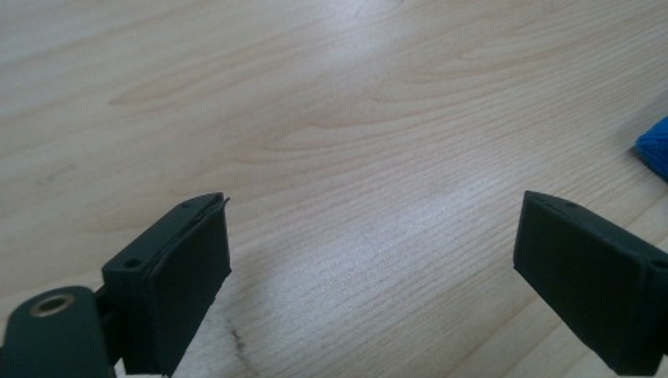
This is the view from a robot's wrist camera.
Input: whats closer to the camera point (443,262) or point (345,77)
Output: point (443,262)
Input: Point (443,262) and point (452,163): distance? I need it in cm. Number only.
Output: 4.3
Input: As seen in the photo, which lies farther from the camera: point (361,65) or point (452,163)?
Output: point (361,65)
